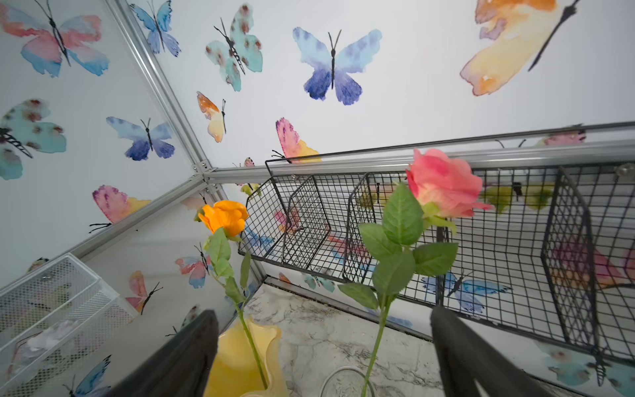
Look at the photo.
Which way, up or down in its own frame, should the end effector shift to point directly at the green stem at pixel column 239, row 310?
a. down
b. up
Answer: a
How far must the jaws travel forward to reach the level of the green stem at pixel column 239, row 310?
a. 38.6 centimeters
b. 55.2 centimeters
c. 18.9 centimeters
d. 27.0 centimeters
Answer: c
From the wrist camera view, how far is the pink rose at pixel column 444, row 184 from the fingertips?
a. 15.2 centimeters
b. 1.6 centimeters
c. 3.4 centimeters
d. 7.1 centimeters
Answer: a
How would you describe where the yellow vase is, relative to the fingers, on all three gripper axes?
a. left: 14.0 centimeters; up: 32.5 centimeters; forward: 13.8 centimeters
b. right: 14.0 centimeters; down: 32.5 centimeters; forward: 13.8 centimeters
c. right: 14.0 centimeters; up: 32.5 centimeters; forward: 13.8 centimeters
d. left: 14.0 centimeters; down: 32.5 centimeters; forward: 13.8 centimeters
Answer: d
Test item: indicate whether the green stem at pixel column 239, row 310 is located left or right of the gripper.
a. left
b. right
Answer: a
